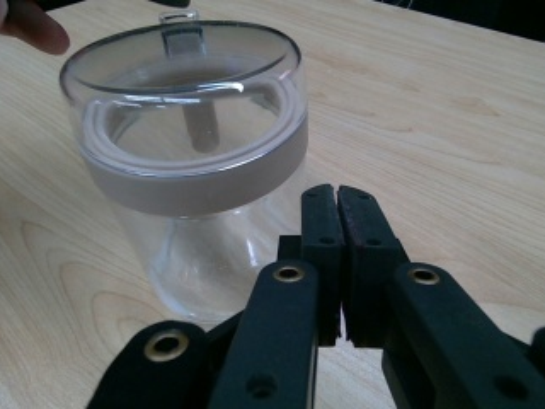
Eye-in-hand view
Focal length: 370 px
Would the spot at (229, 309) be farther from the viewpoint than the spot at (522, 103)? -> no
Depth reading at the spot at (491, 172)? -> The camera is 23.4 centimeters from the spot at (491, 172).
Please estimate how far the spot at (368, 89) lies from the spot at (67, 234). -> I get 24.9 centimeters.
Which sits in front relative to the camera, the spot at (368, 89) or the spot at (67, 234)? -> The spot at (67, 234) is nearer.
